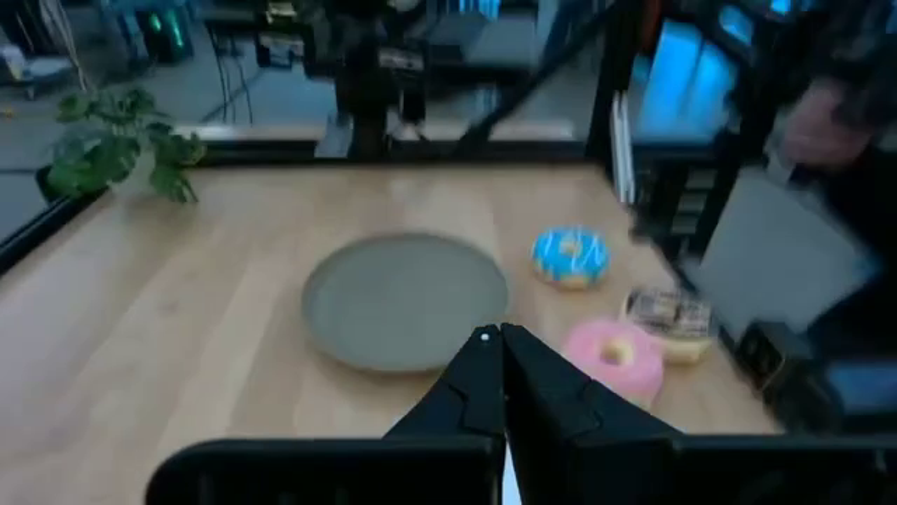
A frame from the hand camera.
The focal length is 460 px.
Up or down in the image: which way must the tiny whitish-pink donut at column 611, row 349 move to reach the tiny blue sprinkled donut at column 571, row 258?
Up.
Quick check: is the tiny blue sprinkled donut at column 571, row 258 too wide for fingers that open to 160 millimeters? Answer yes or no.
No.
